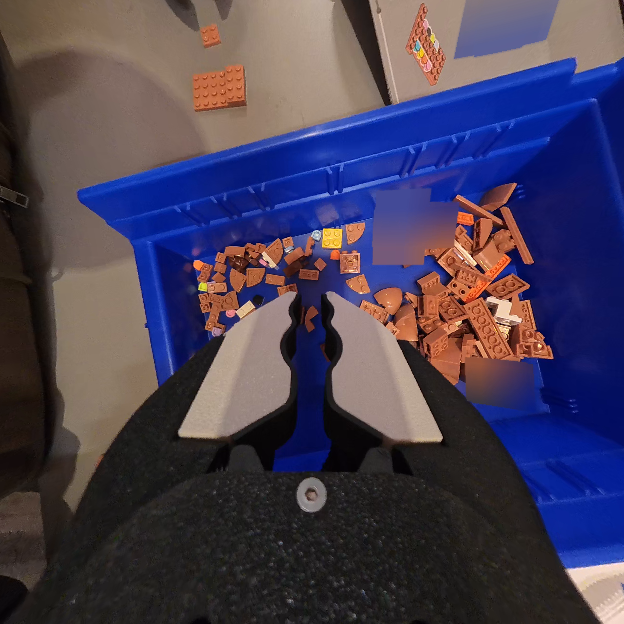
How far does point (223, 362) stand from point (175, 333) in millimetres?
128

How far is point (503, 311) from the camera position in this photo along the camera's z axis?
19.1 centimetres

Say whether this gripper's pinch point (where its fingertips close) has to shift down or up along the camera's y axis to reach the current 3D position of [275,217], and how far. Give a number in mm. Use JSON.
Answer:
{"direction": "up", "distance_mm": 60}

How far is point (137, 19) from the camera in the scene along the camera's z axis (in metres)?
0.25

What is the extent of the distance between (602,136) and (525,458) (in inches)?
7.33

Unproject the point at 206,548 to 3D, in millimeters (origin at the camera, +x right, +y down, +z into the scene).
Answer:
(-17, 39, 43)

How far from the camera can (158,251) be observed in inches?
7.55

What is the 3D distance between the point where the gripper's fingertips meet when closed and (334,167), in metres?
0.08

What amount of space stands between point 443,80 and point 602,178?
0.14 m

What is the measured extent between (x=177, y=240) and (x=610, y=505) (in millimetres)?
291

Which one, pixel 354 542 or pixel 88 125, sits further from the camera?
pixel 88 125

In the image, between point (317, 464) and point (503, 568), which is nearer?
point (503, 568)

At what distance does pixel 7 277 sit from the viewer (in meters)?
0.21

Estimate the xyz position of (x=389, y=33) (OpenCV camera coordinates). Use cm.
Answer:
(5.7, -20.7, 19.4)

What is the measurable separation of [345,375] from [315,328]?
0.461 ft

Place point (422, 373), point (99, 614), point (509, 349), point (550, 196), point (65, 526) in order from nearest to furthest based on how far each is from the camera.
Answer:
point (99, 614) → point (422, 373) → point (550, 196) → point (509, 349) → point (65, 526)

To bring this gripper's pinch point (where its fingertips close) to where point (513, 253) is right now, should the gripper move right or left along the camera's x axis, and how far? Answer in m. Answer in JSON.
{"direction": "right", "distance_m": 0.159}

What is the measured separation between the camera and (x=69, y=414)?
0.801 feet

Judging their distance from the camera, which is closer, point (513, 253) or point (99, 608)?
point (99, 608)

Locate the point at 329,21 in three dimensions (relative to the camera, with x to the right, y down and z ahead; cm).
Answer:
(1.5, -25.4, 23.0)

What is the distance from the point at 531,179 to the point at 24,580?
0.54 metres

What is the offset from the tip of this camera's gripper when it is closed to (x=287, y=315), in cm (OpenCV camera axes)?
(-1.0, 1.0, -3.7)

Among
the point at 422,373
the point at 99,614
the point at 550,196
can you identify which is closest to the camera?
the point at 99,614

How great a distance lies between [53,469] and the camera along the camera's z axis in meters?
0.24

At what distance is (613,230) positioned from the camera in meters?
0.14

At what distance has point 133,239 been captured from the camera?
184 millimetres

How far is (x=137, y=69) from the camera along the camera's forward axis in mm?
245
